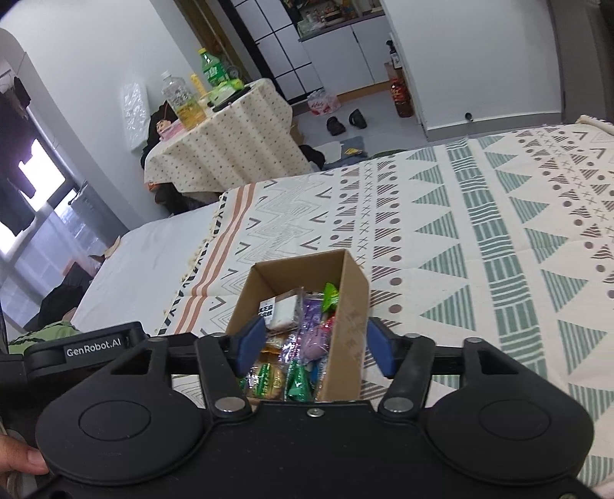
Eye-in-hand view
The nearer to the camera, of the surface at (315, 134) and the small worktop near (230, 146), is the small worktop near (230, 146).
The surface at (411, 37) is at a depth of 106.0 centimeters.
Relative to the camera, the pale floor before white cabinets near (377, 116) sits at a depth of 194.1 centimeters.
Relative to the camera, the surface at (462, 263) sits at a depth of 37.9 centimeters.
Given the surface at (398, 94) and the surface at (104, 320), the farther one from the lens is the surface at (398, 94).
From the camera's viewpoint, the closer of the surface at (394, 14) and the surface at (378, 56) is the surface at (394, 14).
